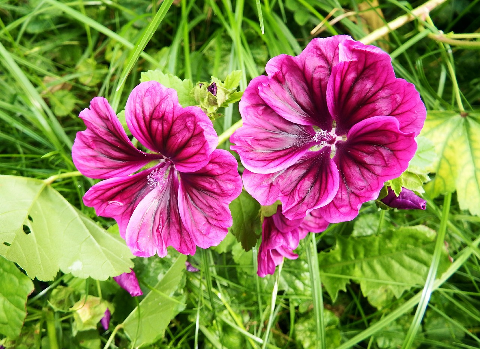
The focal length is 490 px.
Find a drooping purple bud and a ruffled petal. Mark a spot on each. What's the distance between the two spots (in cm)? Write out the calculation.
Drooping purple bud: pixel (404, 200), depth ≈ 13.3 cm
Ruffled petal: pixel (368, 164), depth ≈ 11.7 cm
Offset in the image plane ≈ 1.7 cm
Depth offset = 13.3 − 11.7 = 1.6 cm
Straight-line distance = √(offset in the image plane² + depth offset²) = √(1.7² + 1.6²) = 2.3 cm
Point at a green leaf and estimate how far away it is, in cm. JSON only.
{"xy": [381, 263], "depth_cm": 18.3}
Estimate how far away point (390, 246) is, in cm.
18.1
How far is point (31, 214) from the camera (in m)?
0.145
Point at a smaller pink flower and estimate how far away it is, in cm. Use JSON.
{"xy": [284, 237], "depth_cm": 13.8}
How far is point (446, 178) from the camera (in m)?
0.165
